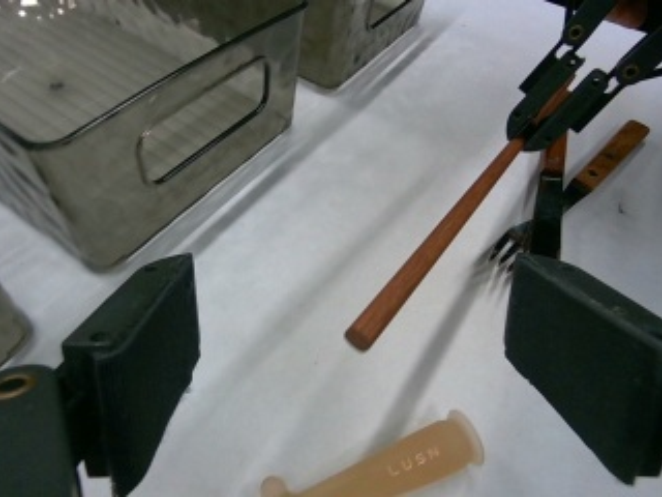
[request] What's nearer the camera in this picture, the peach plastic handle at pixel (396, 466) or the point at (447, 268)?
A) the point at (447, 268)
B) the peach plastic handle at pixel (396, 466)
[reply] B
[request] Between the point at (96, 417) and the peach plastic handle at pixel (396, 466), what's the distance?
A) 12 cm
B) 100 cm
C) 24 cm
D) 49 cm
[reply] A
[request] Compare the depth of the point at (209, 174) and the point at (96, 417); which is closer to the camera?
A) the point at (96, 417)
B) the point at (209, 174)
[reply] A
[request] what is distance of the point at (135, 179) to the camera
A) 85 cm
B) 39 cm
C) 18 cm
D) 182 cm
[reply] C
